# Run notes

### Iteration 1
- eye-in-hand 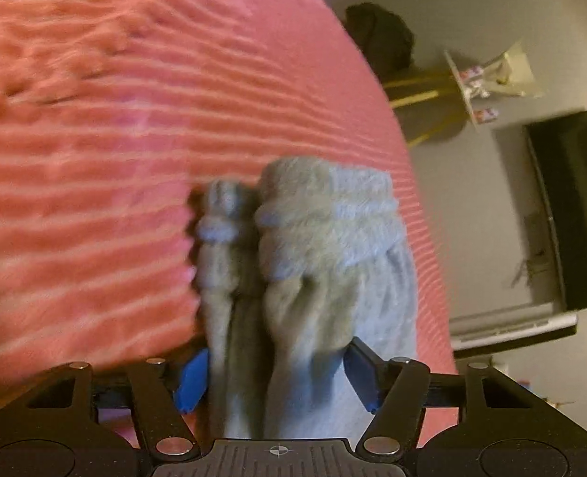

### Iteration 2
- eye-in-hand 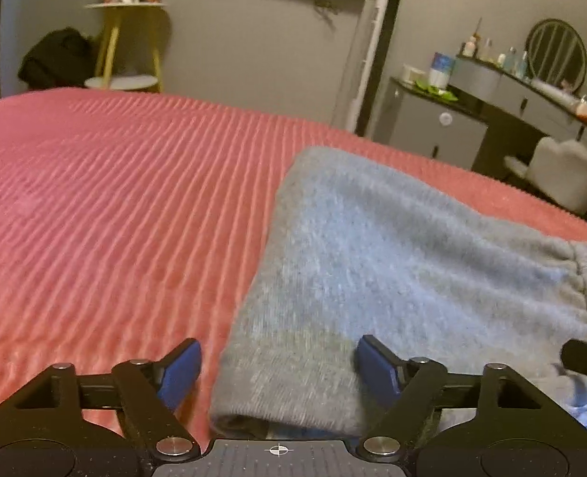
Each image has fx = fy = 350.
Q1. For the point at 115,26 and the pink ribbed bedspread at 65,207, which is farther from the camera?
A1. the point at 115,26

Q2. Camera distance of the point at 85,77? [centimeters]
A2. 146.1 centimeters

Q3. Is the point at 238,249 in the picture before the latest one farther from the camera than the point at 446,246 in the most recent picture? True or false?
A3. false

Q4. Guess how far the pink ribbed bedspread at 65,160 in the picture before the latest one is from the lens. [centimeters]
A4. 9.6 centimeters

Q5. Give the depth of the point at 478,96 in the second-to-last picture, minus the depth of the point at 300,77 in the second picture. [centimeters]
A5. -24.7 centimeters

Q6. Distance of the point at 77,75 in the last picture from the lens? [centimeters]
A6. 142.1 centimeters

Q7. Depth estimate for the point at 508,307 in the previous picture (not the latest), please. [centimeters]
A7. 162.4 centimeters

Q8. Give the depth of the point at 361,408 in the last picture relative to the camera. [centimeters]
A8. 13.5 centimeters

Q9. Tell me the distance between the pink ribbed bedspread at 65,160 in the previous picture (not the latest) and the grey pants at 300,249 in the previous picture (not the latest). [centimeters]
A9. 9.3 centimeters

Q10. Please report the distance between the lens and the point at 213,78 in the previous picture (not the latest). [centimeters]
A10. 17.2 centimeters

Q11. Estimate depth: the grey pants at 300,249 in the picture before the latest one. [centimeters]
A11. 13.7 centimeters

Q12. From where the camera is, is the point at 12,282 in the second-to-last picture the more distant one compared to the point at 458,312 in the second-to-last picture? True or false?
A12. false

